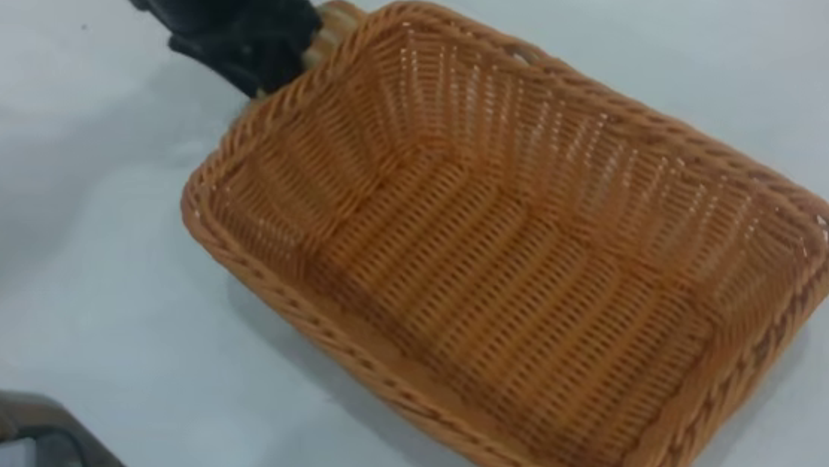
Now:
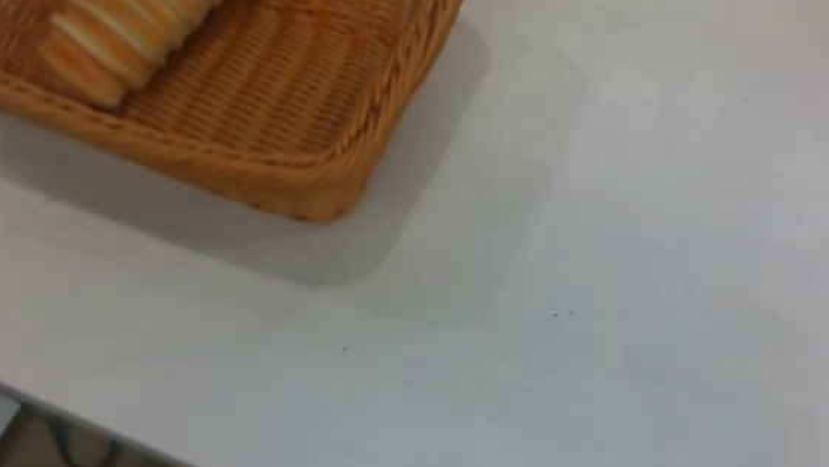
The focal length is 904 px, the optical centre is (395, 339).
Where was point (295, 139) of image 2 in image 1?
[576, 399]
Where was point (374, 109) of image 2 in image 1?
[674, 450]
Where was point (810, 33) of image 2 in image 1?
out of view
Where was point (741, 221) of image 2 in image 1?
out of view
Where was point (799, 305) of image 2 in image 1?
out of view
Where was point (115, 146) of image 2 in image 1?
[401, 412]
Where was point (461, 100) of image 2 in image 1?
[765, 384]
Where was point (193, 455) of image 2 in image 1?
out of view
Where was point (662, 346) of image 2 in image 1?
out of view
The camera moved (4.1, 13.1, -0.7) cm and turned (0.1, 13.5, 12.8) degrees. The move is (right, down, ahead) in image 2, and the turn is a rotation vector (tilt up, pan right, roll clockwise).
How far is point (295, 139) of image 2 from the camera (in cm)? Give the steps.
In image 1: (576, 399)
Lens distortion: small
With the camera's turn undone = (576, 399) rotated by (-0.1, -13.5, -12.8) degrees = (371, 382)
Shift in y = 382 − 139 = 243 px
Pixels from centre = 382 − 339 = 43 px
Depth = (focal length × move down − pixels from centre × move ahead) / shift = (904 × 13.1 − 43 × (-0.7)) / 243 = (11842.4 − (-30.1)) / 243 = 11872.5 / 243 = 48.9 cm
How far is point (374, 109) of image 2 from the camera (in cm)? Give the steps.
In image 1: (674, 450)
Lens distortion: small
With the camera's turn undone = (674, 450) rotated by (-0.1, -13.5, -12.8) degrees = (471, 408)
Shift in y = 408 − 109 = 299 px
Pixels from centre = 408 − 339 = 69 px
Depth = (focal length × move down − pixels from centre × move ahead) / shift = (904 × 13.1 − 69 × (-0.7)) / 299 = (11842.4 − (-48.3)) / 299 = 11890.7 / 299 = 39.8 cm
